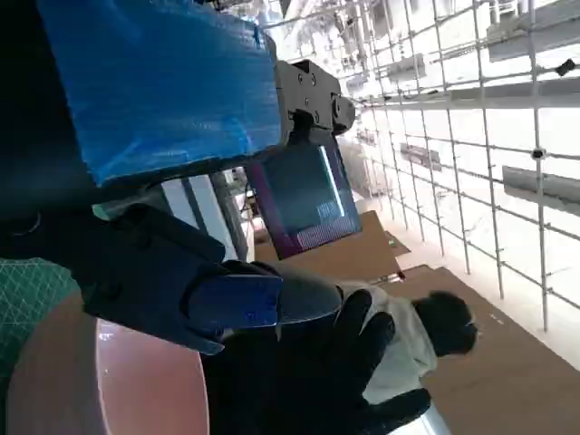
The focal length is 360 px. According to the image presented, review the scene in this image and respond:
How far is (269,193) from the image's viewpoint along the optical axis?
1378 mm

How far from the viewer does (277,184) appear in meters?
1.37

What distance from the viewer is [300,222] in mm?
1420

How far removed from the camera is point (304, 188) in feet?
4.52

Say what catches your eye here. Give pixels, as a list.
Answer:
- bowl [109, 389]

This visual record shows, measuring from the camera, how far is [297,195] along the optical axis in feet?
4.54

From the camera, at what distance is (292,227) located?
142.6cm
